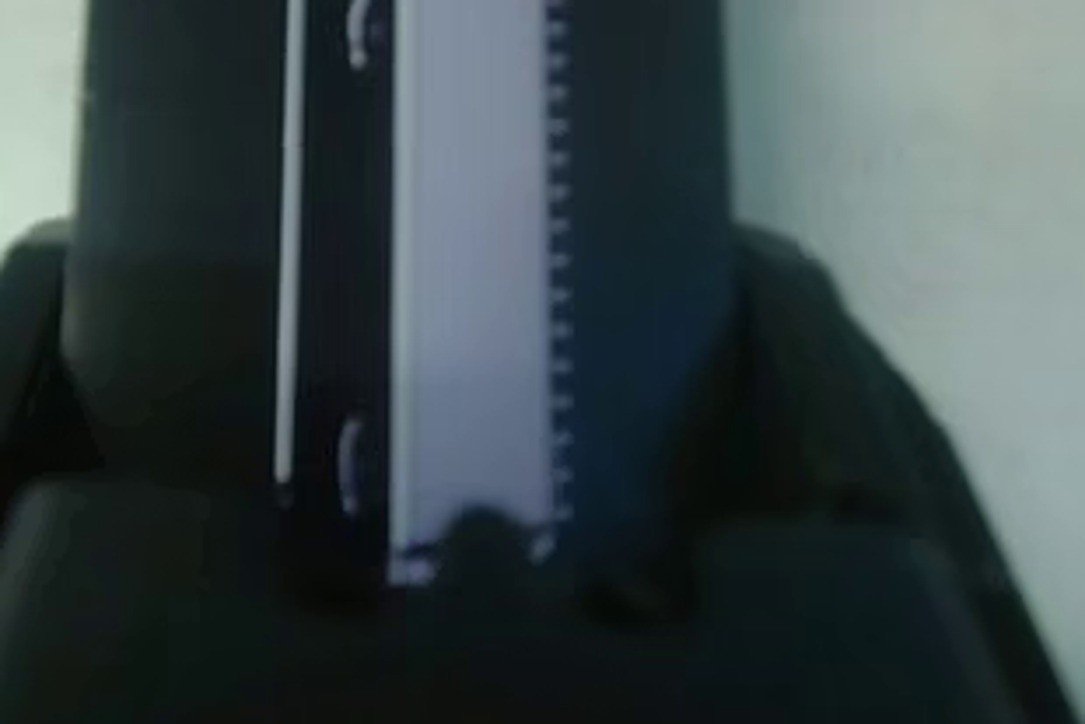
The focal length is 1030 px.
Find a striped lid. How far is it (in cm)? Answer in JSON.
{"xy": [463, 36], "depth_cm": 8.7}
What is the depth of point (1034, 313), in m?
0.123
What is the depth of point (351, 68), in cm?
8.6
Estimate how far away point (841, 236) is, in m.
0.126
